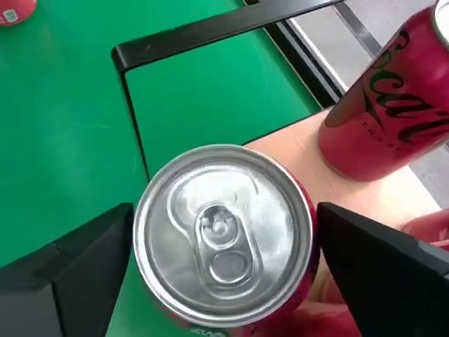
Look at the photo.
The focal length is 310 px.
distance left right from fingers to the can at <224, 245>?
left 0.4 cm
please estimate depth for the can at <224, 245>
around 9.2 cm
